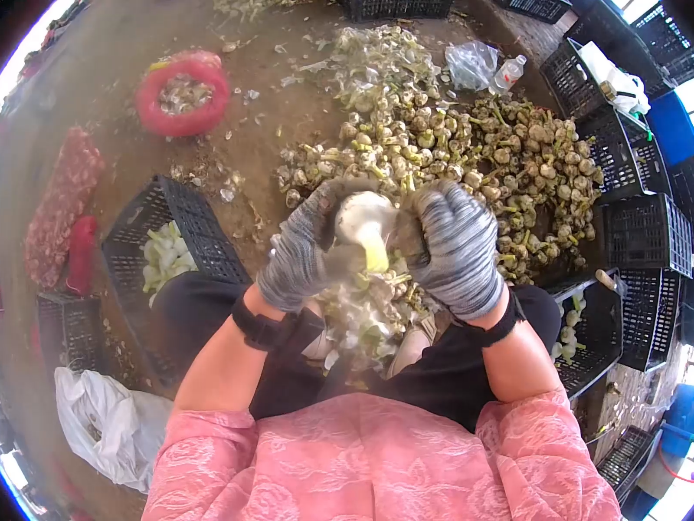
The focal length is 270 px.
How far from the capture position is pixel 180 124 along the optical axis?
0.657 metres

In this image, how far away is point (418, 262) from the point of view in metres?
0.214

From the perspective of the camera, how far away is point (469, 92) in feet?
2.340

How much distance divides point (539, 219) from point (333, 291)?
2.301 ft

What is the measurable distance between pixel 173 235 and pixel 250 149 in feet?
1.070

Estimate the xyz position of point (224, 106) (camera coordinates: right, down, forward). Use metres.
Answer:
(-0.378, -0.475, 0.656)

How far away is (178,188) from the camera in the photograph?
0.541 m

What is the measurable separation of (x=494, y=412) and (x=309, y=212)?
34.6 cm

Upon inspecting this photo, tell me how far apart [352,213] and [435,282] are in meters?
0.087

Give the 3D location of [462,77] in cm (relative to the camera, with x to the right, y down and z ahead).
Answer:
(37.2, -61.7, 67.2)

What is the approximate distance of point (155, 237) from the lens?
56.3cm

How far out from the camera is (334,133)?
0.688 metres

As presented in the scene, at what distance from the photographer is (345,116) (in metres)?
0.687

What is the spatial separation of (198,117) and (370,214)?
0.763m

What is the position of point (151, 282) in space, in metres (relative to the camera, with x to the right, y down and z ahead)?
(-0.518, 0.049, 0.566)

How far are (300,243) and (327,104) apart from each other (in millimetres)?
656

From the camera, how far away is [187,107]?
0.635 metres

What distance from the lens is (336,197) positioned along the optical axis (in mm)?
224
